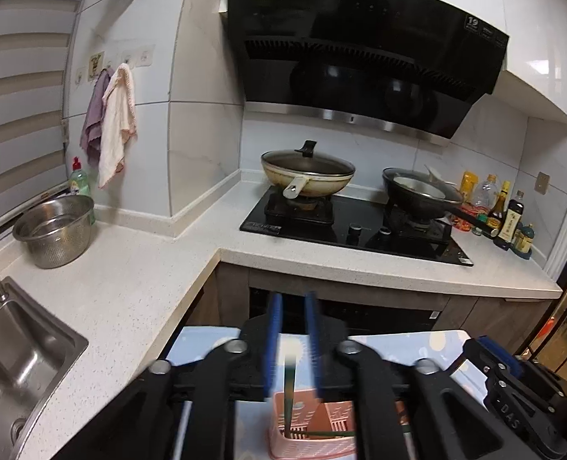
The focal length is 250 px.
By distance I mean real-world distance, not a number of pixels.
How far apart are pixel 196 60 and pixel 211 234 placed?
0.493 meters

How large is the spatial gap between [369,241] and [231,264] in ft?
1.327

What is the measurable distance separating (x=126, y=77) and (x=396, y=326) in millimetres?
1015

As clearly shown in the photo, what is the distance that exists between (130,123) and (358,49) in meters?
0.668

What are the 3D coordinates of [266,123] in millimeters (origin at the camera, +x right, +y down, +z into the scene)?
(-77, -464, 1033)

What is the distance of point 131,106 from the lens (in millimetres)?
486

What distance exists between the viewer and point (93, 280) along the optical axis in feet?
1.439

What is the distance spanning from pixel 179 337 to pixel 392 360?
0.418 m

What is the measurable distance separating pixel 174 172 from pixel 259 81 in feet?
1.716

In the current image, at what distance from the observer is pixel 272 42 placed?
62.3cm

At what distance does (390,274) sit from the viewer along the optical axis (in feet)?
1.929

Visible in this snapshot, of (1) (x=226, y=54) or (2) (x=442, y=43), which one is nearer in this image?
(2) (x=442, y=43)

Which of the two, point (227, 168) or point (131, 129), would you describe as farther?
point (227, 168)

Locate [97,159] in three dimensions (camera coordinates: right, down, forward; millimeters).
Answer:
(-530, -201, 552)

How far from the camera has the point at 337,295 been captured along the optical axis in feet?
2.111

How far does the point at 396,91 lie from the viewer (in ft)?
2.481

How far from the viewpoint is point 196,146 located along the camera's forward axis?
68.5 centimetres

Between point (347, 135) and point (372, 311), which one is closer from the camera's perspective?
point (372, 311)

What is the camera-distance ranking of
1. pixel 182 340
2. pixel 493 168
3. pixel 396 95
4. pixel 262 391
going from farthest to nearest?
pixel 493 168, pixel 396 95, pixel 182 340, pixel 262 391

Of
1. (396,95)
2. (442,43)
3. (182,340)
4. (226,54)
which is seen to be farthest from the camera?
(396,95)

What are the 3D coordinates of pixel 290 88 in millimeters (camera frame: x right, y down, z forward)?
(23, -541, 850)

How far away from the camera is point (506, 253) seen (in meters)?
0.758

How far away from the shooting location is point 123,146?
0.541 m
